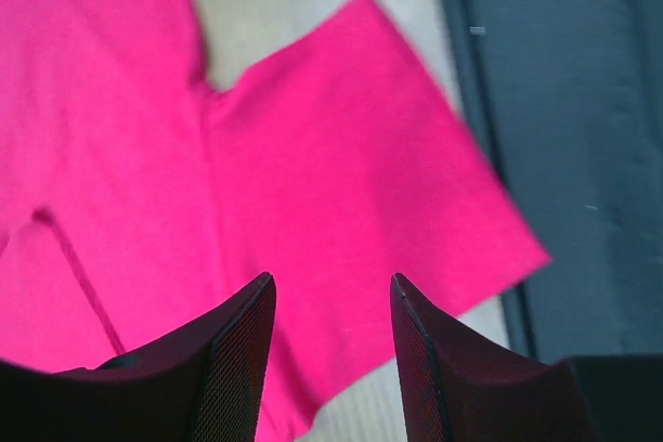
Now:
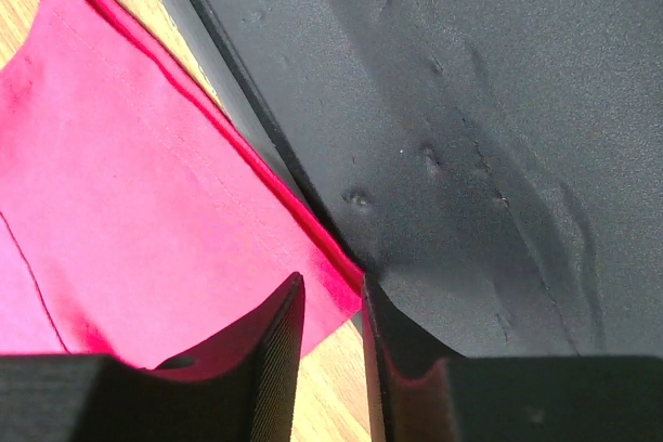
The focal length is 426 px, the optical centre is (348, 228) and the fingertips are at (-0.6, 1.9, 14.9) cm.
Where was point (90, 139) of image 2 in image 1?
[329, 112]
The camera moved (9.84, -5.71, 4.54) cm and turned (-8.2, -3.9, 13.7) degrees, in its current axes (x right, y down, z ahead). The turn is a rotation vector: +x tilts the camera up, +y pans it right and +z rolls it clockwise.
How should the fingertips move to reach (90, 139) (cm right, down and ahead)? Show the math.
In image 1: (329, 112)
Lens distortion: small
With the camera's turn undone = (329, 112) rotated by (8.2, 3.9, -13.7) degrees = (322, 49)
Parallax in x = 322 - 90 = 232 px
Pixels from centre = 322 - 348 = -26 px
Depth = (focal length * move right - pixels from centre * move ahead) / parallax = (426 * 9.84 - (-26) * 4.54) / 232 = (4191.84 - (-118.04)) / 232 = 4309.88 / 232 = 18.6 cm
Right of the camera = (x - centre x) * depth / focal length = (90 - 348) * 18.6 / 426 = -11.3 cm
Down from the camera = (y - centre y) * depth / focal length = (139 - 228) * 18.6 / 426 = -3.9 cm
From the fingertips = (right, down, depth) - fingertips = (-11.3, -3.9, 18.6) - (-0.6, 1.9, 14.9) = (-10.7, -5.8, 3.7) cm
Between the fingers? no
